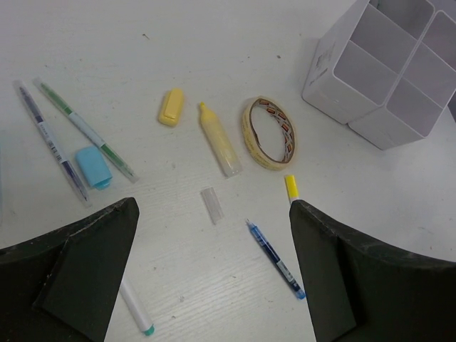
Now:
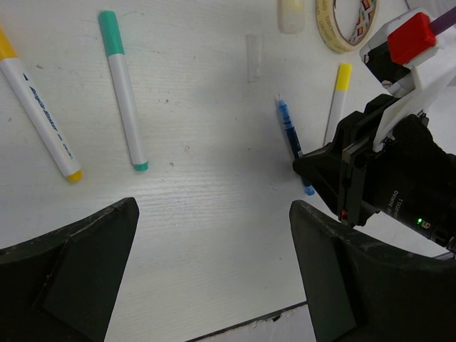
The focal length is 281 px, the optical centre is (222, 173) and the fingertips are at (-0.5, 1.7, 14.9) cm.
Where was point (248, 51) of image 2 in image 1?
[206, 203]
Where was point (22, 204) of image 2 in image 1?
out of view
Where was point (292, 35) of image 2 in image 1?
[236, 175]
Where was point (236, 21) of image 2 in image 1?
[189, 187]
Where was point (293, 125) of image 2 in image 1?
[266, 241]
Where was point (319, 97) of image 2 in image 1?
[279, 209]
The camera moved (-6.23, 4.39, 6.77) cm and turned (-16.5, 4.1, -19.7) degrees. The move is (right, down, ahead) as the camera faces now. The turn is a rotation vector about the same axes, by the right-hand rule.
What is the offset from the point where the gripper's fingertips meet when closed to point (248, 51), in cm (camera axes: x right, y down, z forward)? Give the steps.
In image 1: (206, 203)
Lens distortion: small
Corrected for the turn = (206, 203) rotated by (16.5, -4.1, 19.7) degrees = (190, 112)
Shift in y = 112 - 51 = 61 px
Pixels from centre = 112 - 173 = -61 px
Depth = (focal length · move down - pixels from centre · move ahead) / shift = (281 · 4.39 - (-61) · 6.77) / 61 = (1233.59 - (-412.97)) / 61 = 1646.56 / 61 = 27.0 cm
Right of the camera = (x - centre x) · depth / focal length = (248 - 222) · 27.0 / 281 = 2.5 cm
Down from the camera = (y - centre y) · depth / focal length = (51 - 173) · 27.0 / 281 = -11.7 cm
From the fingertips = (right, down, depth) - fingertips = (2.5, -11.7, 27.0) - (-0.5, 1.7, 14.9) = (3.0, -13.4, 12.1) cm
Between the fingers? no
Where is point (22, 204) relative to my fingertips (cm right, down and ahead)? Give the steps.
In image 1: out of view, so can't triangulate
Depth by eye ≈ 20.8 cm
Right of the camera ≈ -15.0 cm
Down from the camera ≈ 2.3 cm
From the fingertips = (right, down, depth) - fingertips = (-15.0, 2.3, 20.8) - (-0.5, 1.7, 14.9) = (-14.5, 0.6, 5.9) cm
Between the fingers? no
